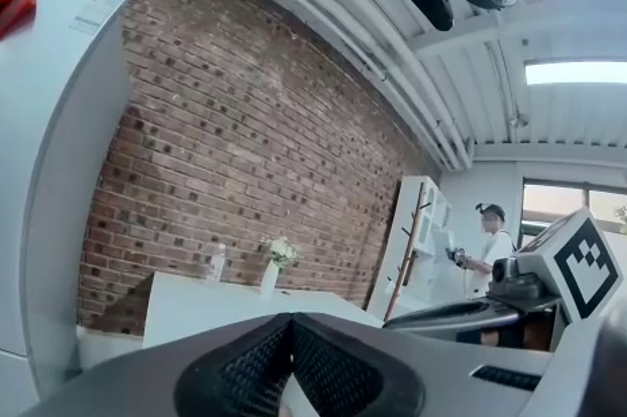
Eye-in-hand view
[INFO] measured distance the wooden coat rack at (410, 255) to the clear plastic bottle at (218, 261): 128 cm
